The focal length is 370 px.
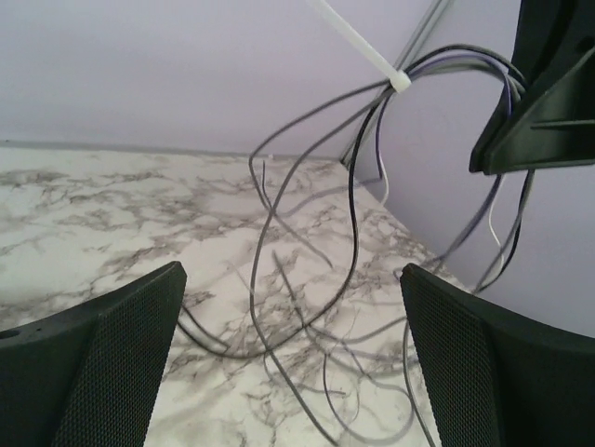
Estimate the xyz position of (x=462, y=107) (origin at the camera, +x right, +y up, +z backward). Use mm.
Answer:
(386, 274, -846)

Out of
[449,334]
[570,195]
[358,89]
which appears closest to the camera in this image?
[449,334]

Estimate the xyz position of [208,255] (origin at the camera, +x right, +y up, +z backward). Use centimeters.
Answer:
(-12.8, -4.5, -52.7)

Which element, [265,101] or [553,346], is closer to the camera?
[553,346]

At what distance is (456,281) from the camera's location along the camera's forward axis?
803mm

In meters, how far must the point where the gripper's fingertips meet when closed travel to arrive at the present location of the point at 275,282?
0.403

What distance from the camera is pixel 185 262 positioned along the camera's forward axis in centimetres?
49.8

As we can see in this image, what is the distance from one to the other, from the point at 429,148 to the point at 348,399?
0.673m

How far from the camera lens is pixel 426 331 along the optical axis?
0.122 m

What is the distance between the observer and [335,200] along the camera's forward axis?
0.833m

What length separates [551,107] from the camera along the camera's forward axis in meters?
0.195

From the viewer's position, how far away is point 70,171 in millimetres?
527

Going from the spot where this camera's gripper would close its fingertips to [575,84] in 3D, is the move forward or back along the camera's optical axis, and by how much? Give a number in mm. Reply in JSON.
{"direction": "forward", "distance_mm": 47}

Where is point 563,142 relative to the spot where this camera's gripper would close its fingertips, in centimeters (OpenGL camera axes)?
(15.9, 6.5, -5.7)

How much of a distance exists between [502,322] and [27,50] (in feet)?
2.077

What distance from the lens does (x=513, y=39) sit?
2.476 feet

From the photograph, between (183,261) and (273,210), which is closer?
(183,261)

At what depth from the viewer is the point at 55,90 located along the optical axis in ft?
1.772

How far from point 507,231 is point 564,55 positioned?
70.4 cm

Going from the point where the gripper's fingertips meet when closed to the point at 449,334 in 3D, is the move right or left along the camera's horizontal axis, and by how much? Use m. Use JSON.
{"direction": "right", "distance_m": 0.050}

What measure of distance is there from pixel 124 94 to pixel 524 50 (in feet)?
1.930

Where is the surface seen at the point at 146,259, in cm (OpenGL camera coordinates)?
(-19.6, -4.5, -47.2)

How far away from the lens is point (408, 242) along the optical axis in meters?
0.837

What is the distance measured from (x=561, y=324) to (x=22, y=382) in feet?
3.036

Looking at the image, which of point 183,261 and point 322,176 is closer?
point 183,261

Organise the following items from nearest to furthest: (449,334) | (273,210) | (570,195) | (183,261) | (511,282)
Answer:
(449,334) < (183,261) < (273,210) < (570,195) < (511,282)

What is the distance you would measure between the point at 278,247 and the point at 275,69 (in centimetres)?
37.7
